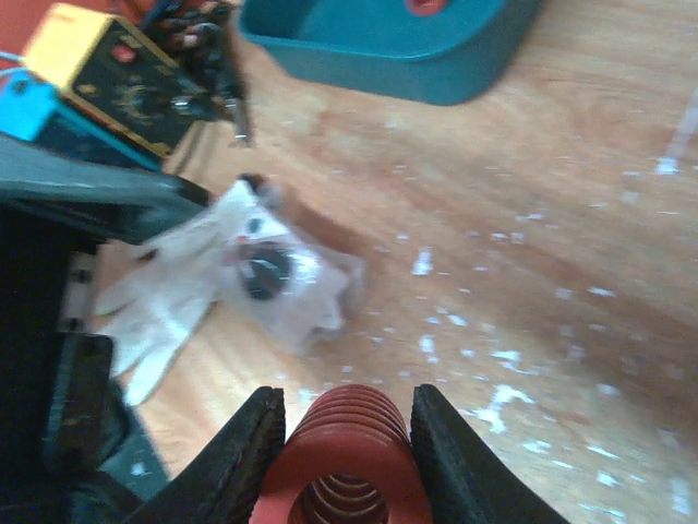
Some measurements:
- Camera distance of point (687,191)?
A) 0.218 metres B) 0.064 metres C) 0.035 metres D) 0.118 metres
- A)
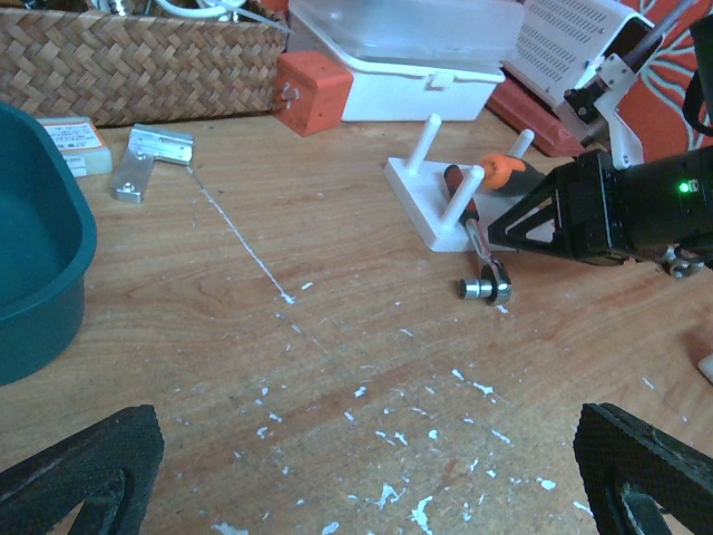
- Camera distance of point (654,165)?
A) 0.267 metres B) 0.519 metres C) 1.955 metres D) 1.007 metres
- A)
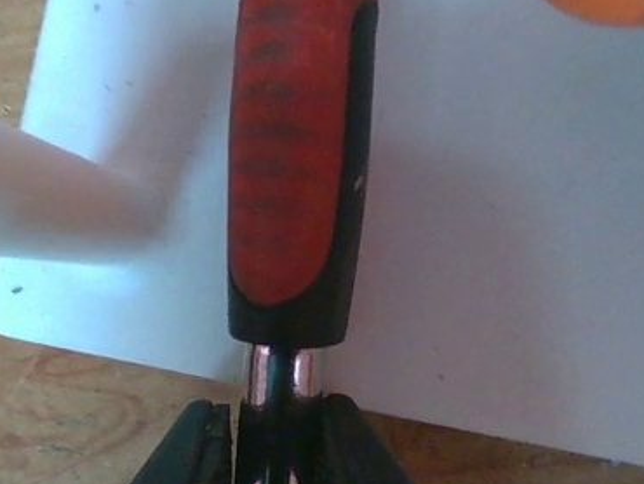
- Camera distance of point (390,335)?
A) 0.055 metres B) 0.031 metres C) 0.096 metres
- C)
